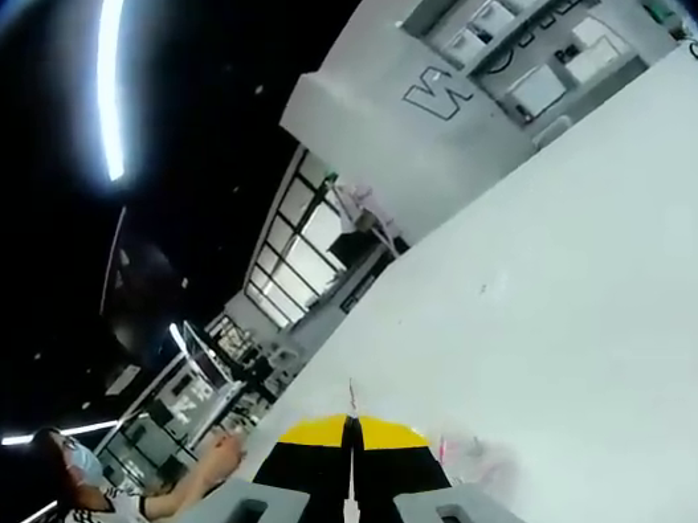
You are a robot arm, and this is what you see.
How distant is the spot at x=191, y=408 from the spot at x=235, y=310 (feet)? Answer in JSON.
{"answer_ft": 7.0}
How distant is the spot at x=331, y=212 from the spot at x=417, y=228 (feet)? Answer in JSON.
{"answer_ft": 5.1}
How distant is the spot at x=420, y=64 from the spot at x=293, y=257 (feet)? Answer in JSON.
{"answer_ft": 11.9}
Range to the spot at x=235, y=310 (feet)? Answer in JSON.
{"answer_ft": 16.7}
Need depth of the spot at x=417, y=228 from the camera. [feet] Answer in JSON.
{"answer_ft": 9.0}
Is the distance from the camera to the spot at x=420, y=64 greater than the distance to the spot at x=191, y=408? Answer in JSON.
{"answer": false}
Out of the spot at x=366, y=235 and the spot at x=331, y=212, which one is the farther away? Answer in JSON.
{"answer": "spot at x=331, y=212"}
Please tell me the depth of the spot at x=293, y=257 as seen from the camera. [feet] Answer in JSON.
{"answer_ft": 15.6}
